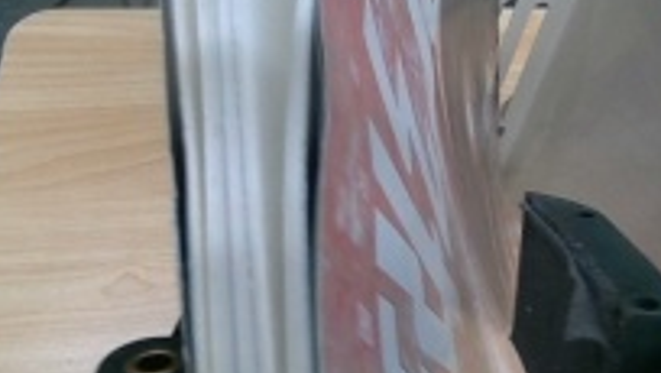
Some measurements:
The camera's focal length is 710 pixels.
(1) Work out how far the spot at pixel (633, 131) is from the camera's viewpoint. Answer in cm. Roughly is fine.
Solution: ~23 cm
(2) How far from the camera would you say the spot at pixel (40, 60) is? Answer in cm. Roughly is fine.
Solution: ~38 cm
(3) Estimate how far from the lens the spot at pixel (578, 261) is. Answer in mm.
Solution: ~87 mm
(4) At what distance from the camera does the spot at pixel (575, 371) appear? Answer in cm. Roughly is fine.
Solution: ~9 cm
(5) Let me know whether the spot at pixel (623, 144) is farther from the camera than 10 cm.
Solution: yes
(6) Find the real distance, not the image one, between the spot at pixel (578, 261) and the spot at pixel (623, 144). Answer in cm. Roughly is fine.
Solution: ~16 cm
